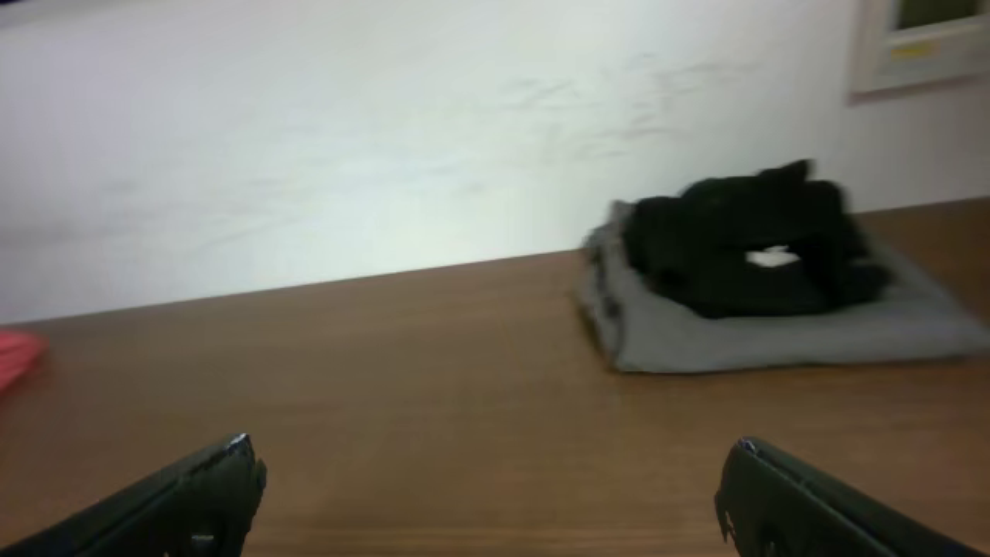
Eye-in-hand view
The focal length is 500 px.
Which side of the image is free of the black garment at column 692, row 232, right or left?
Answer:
Left.
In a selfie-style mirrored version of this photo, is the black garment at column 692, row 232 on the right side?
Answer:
No.
